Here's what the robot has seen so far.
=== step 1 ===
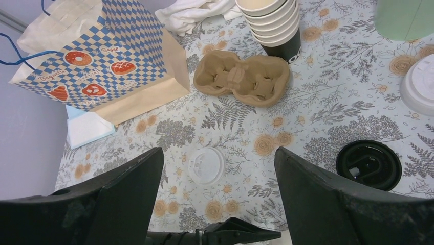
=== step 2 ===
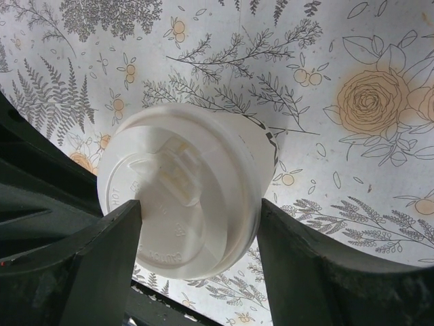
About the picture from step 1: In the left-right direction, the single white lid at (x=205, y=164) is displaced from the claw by 29 mm left.
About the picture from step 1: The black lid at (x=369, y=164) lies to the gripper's right.
